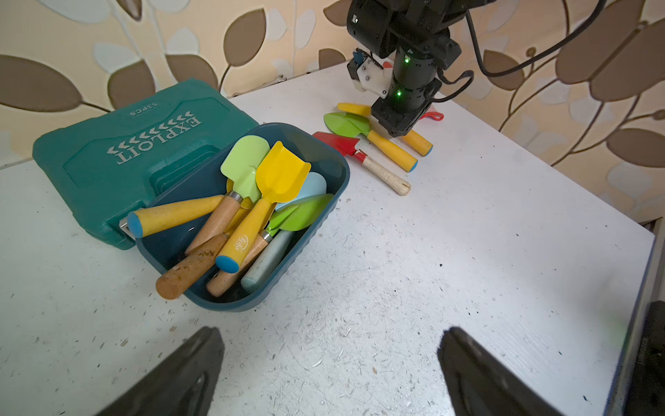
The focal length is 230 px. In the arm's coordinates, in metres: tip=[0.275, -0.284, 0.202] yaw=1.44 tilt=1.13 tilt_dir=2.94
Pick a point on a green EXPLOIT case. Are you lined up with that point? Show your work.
Green EXPLOIT case: at (112, 161)
Going straight down, the gripper lands at: (309, 375)
Gap right in the picture: about -0.266 m
Gap up in the picture: about 0.209 m
Picture right, in the arm's axes = (cos(yaw), sin(yaw)) = (cos(1.44), sin(1.44)) = (0.130, 0.991)
Picture up, in the arm's axes = (-sin(yaw), cos(yaw)) = (-0.991, 0.130)
Move = gap right * picture right + gap up * picture up = -0.266 * (0.130, 0.991) + 0.209 * (-0.991, 0.130) = (-0.242, -0.236) m
Goal = tip + move = (0.275, -0.284) + (-0.242, -0.236) = (0.033, -0.520) m
Length of the move = sqrt((-0.242)^2 + (-0.236)^2) = 0.338 m
Lined up (within 0.02 m)? 0.338 >= 0.02, so no
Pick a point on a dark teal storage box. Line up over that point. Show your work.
Dark teal storage box: at (162, 247)
Going straight down, the gripper lands at: (309, 375)
Gap right in the picture: about -0.173 m
Gap up in the picture: about 0.110 m
Picture right, in the arm's axes = (cos(yaw), sin(yaw)) = (cos(1.44), sin(1.44)) = (0.130, 0.991)
Picture up, in the arm's axes = (-sin(yaw), cos(yaw)) = (-0.991, 0.130)
Move = gap right * picture right + gap up * picture up = -0.173 * (0.130, 0.991) + 0.110 * (-0.991, 0.130) = (-0.132, -0.157) m
Goal = tip + move = (0.275, -0.284) + (-0.132, -0.157) = (0.143, -0.441) m
Length of the move = sqrt((-0.132)^2 + (-0.157)^2) = 0.205 m
Lined up to begin with (within 0.02 m)? 0.205 >= 0.02, so no
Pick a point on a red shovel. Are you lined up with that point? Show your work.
Red shovel: at (343, 143)
Going straight down, the gripper lands at: (309, 375)
Gap right in the picture: about 0.043 m
Gap up in the picture: about 0.319 m
Picture right, in the arm's axes = (cos(yaw), sin(yaw)) = (cos(1.44), sin(1.44)) = (0.130, 0.991)
Picture up, in the arm's axes = (-sin(yaw), cos(yaw)) = (-0.991, 0.130)
Move = gap right * picture right + gap up * picture up = 0.043 * (0.130, 0.991) + 0.319 * (-0.991, 0.130) = (-0.311, 0.084) m
Goal = tip + move = (0.275, -0.284) + (-0.311, 0.084) = (-0.036, -0.200) m
Length of the move = sqrt((-0.311)^2 + 0.084^2) = 0.322 m
Lined up (within 0.02 m)? 0.322 >= 0.02, so no
